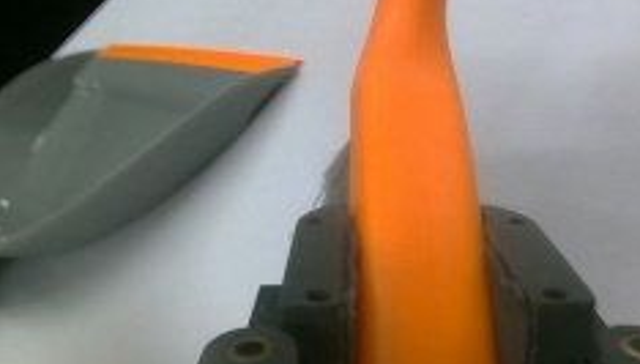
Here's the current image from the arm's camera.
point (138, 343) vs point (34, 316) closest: point (138, 343)
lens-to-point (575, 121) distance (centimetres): 16.8
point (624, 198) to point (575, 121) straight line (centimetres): 3.2
